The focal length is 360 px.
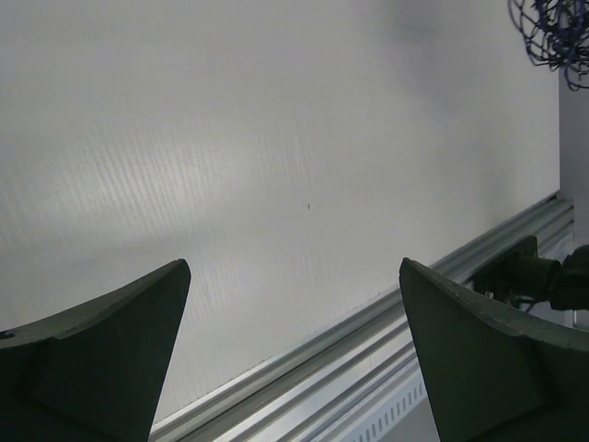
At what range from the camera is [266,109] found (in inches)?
11.42

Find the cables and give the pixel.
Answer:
(552, 32)

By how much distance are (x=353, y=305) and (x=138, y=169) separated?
0.24m

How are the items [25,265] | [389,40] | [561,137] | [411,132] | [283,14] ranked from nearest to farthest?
[25,265], [283,14], [389,40], [411,132], [561,137]

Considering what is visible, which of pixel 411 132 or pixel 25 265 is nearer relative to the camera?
pixel 25 265

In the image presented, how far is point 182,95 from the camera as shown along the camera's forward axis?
252 mm

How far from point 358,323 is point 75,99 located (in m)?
0.32

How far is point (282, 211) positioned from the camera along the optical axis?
309 mm

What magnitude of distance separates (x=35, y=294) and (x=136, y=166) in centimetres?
9.9

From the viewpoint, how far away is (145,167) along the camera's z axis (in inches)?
9.55

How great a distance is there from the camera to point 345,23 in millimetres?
328

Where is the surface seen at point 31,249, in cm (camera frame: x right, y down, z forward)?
(-15.0, 1.0, 21.2)

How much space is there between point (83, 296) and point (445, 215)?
40.6 centimetres

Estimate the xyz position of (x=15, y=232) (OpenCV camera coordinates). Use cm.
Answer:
(-15.6, 0.0, 20.7)

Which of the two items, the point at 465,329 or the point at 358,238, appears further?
the point at 358,238

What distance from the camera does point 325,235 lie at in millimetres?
338

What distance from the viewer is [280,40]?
0.955ft

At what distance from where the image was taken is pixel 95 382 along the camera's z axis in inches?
3.25
